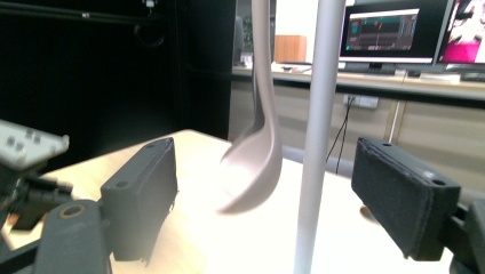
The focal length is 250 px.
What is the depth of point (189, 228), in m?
0.352
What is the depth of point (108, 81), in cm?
134.1
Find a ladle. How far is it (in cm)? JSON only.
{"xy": [252, 161], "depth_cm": 21.4}
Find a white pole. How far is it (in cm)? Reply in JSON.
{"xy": [325, 51], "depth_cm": 17.7}
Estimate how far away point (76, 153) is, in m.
1.283
